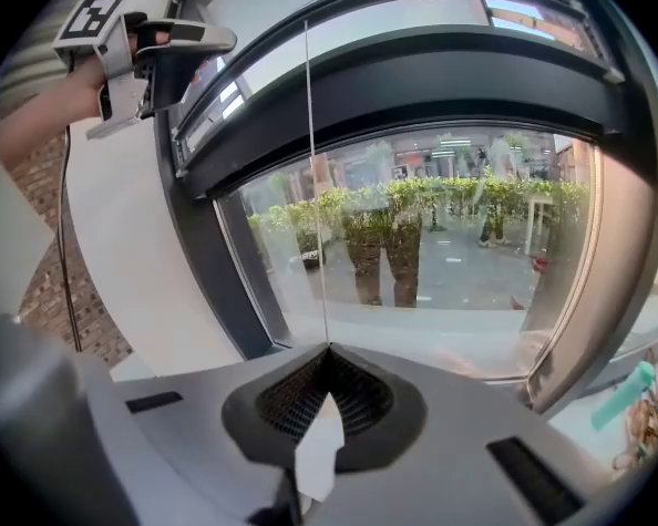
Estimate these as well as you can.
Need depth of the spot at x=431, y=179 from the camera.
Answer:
9.3 in
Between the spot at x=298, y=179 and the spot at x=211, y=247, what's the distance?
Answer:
12.6 in
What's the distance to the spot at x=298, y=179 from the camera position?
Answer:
13.1 in
